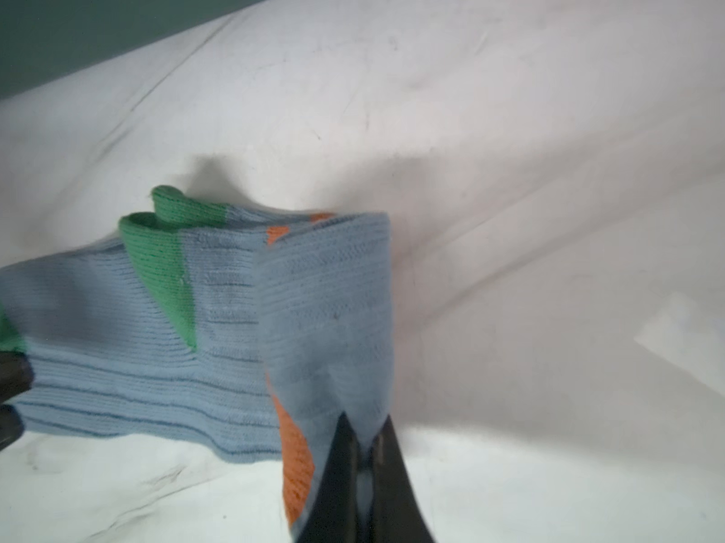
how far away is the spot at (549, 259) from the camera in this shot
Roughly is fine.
10 centimetres
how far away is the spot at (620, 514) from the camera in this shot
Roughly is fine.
11 centimetres
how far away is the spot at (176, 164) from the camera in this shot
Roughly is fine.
12 centimetres
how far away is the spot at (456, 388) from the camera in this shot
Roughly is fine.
11 centimetres
